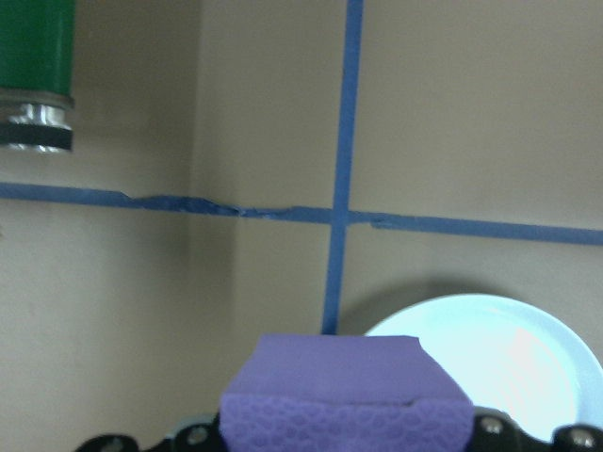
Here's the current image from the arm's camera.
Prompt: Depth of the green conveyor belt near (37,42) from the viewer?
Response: 7.9 in

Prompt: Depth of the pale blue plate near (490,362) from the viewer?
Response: 10.9 in

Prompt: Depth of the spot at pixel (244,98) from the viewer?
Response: 10.6 in

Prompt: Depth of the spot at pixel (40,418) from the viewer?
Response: 11.1 in

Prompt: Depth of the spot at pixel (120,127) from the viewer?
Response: 10.6 in

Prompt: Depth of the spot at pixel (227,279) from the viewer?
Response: 10.9 in

